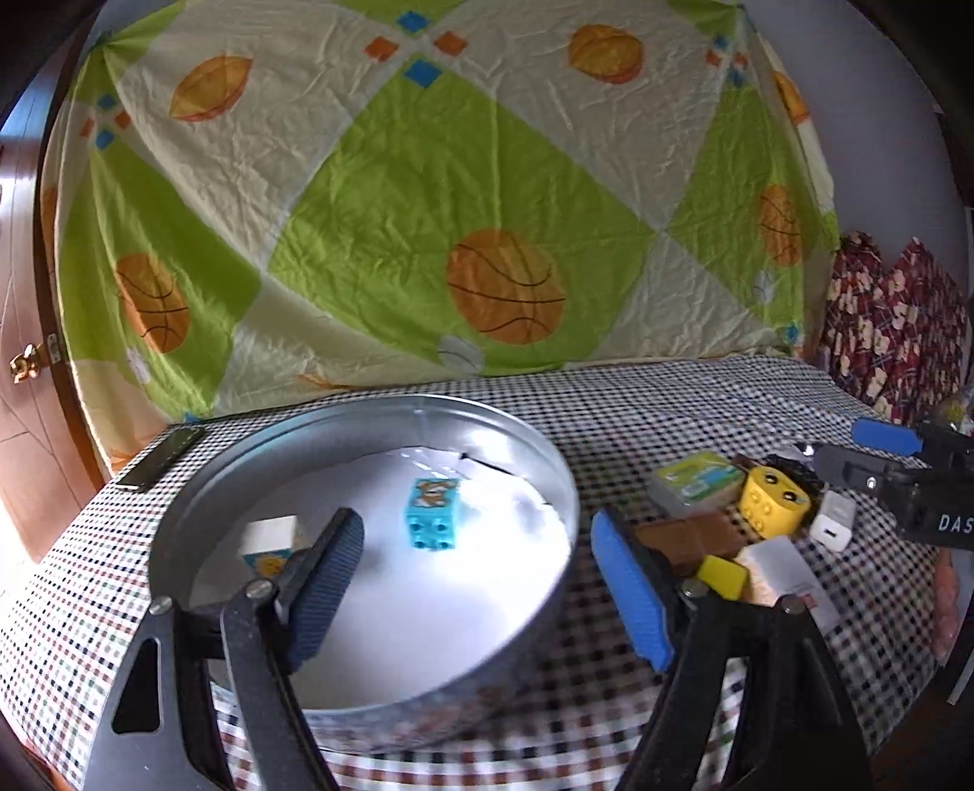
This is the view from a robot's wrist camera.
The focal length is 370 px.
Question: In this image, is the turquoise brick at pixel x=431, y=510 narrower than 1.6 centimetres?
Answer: No.

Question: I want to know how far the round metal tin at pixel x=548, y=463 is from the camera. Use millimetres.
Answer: 228

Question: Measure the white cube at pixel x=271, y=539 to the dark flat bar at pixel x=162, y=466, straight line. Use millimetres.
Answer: 308

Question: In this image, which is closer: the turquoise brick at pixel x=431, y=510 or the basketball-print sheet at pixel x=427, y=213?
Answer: turquoise brick

